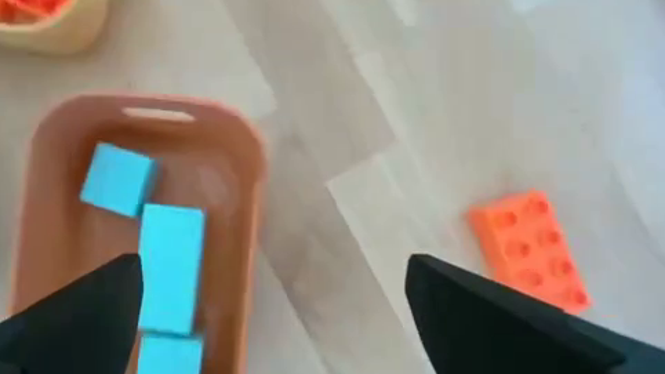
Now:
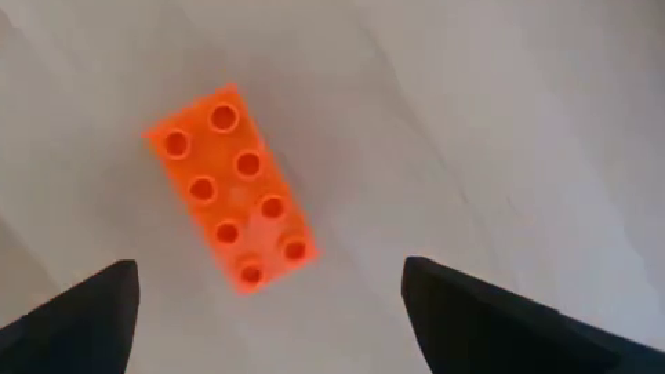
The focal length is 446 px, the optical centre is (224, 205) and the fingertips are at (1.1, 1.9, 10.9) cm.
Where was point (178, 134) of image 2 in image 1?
[511, 213]
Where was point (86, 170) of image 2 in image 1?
[426, 230]
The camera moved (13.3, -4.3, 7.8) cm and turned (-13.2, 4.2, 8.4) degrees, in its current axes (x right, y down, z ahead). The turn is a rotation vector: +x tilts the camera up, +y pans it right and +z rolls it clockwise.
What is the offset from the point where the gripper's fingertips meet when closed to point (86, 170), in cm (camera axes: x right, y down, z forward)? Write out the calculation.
In image 1: (426, 230)
Lens distortion: small
Without the rotation = (426, 230) rotated by (13.2, -4.2, -8.4) degrees = (385, 100)
Parallax in x = 385 − 86 = 299 px
Pixels from centre = 385 − 224 = 161 px
Depth = (focal length × move right − pixels from centre × move ahead) ÷ parallax = (446 × 13.3 − 161 × 7.8) ÷ 299 = (5931.8 − 1255.8) ÷ 299 = 4676 ÷ 299 = 15.6 cm
Right of the camera = (x − centre x) × depth ÷ focal length = (86 − 224) × 15.6 ÷ 446 = -4.8 cm
Down from the camera = (y − centre y) × depth ÷ focal length = (170 − 205) × 15.6 ÷ 446 = -1.2 cm
From the fingertips = (right, down, depth) − fingertips = (-4.8, -1.2, 15.6) − (1.1, 1.9, 10.9) = (-5.9, -3.1, 4.7) cm
Between the fingers? no
